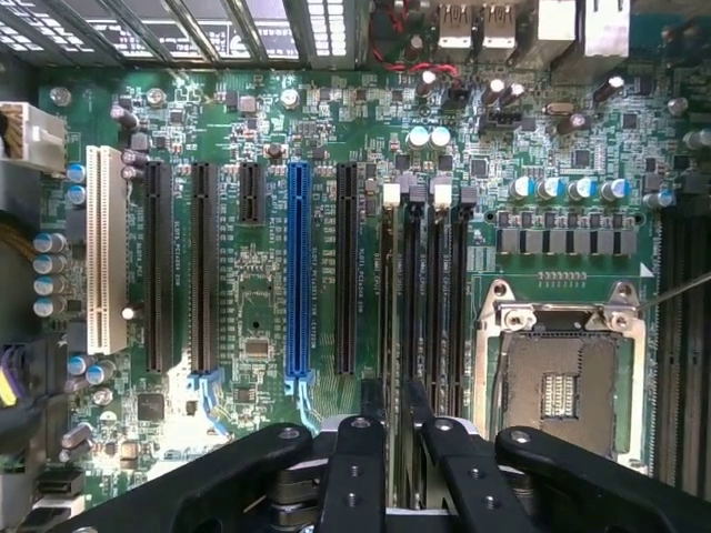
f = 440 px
A straight line from the ram @ (390, 323) to the surface at (297, 46) would be 11.9 centimetres long.
The camera's distance to the CPU socket @ (557, 376) comes out to 19.3 centimetres.
In this image, the depth of the surface at (297, 46) is roughly 17.1 centimetres.
The image puts the ram @ (390, 323) at a depth of 19.0 centimetres.
From where the picture was taken, the white end clip @ (390, 195) is about 18.0 centimetres away.
